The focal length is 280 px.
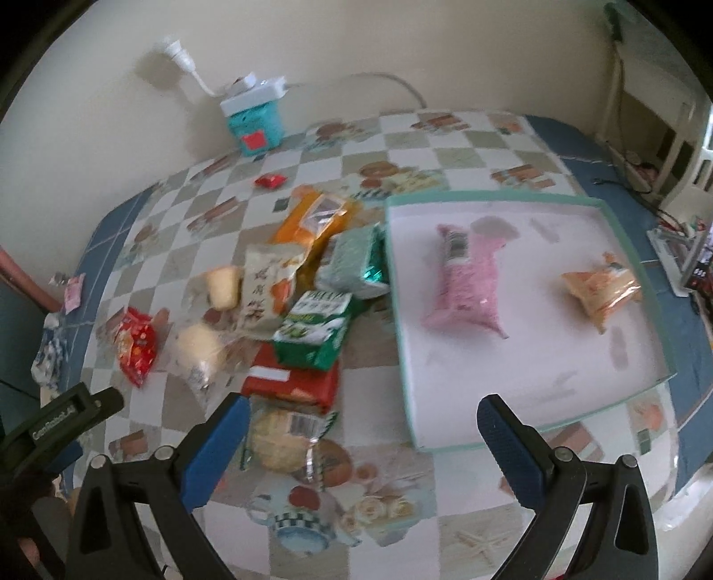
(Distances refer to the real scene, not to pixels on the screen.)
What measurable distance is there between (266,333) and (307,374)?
0.065m

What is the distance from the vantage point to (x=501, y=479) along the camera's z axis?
0.518 feet

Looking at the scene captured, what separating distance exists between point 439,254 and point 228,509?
0.999 ft

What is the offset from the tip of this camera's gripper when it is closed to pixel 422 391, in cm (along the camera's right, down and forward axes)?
(4.6, 2.3, 7.0)

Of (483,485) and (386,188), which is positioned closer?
(483,485)

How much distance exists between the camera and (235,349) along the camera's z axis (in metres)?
0.239

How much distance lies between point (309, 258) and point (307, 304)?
0.052 metres

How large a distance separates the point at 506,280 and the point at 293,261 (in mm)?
194

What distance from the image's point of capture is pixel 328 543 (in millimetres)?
153

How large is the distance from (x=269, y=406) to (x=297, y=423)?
2.8 centimetres

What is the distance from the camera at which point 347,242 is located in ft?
0.771

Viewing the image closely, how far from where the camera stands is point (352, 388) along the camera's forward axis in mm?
211

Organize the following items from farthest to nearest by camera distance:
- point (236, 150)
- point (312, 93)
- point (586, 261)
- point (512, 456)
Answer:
point (236, 150)
point (312, 93)
point (586, 261)
point (512, 456)

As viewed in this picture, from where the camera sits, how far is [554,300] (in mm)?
212

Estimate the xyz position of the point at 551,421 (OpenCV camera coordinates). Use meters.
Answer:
(0.152, 0.086, 0.169)

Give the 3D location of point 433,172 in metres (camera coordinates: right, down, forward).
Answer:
(0.093, -0.182, 0.311)

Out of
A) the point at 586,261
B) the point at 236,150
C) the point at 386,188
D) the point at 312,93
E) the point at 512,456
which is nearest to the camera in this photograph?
the point at 512,456

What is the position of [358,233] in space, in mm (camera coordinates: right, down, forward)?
(-3, -72, 235)

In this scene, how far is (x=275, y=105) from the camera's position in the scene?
0.368 meters

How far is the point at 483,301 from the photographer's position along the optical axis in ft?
0.612

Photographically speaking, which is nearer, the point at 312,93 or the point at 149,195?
the point at 312,93

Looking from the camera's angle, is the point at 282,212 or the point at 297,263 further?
the point at 282,212

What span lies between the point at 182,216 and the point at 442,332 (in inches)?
16.99

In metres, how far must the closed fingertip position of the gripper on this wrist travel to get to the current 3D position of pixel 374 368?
0.088

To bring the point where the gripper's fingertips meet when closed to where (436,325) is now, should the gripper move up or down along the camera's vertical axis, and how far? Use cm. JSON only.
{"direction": "up", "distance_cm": 2.8}

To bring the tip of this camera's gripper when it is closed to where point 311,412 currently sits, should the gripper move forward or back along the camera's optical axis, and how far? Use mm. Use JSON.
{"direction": "forward", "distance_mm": 64}

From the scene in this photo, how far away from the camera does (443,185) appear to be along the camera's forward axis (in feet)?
0.975
